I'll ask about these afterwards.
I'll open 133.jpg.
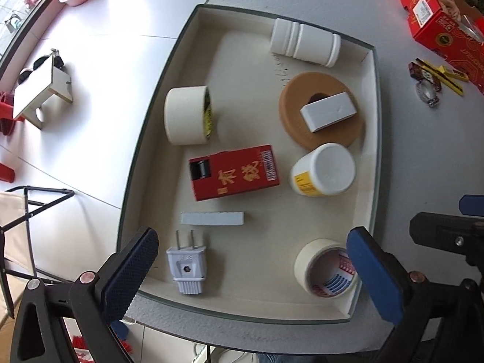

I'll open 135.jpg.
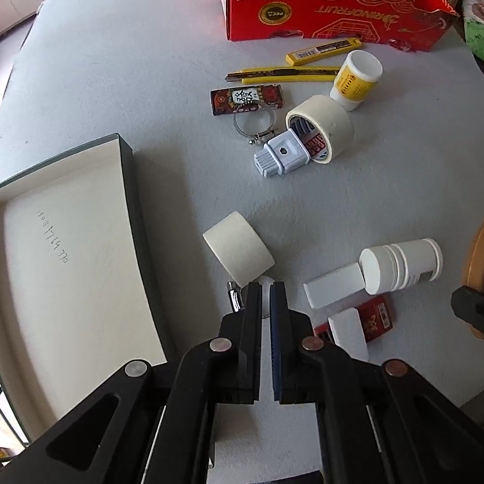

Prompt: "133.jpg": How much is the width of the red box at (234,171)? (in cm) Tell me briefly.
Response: Maybe 3.3 cm.

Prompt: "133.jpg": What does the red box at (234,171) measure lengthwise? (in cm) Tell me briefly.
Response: I'd guess 6.5 cm.

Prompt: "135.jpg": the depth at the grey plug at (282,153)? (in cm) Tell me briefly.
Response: It's about 21.2 cm away.

